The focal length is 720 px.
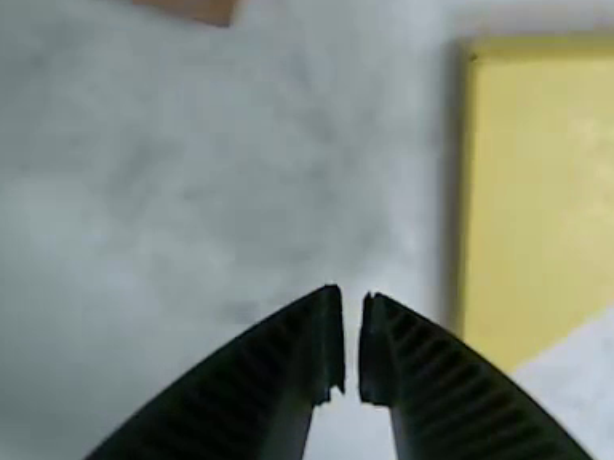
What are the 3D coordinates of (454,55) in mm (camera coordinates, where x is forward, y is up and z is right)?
(104, 26, 22)

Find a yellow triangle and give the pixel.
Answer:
[603,170]

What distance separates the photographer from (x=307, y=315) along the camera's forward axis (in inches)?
4.70

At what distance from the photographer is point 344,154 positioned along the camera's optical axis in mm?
115

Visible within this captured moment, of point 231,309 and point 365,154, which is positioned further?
point 231,309

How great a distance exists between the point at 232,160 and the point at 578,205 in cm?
5.7

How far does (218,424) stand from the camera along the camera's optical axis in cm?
9.7

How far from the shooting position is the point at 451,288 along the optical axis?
12.7 cm

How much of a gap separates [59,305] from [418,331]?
0.222ft

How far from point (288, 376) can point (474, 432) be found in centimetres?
2.8

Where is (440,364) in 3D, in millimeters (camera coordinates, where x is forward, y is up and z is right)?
(107, -20, 20)

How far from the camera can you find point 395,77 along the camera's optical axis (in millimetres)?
107

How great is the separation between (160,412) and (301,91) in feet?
0.17

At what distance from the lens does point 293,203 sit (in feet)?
0.40

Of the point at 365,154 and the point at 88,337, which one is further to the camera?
the point at 88,337

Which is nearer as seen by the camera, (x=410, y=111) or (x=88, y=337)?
(x=410, y=111)

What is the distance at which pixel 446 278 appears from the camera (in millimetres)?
126

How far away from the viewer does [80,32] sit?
4.32 inches
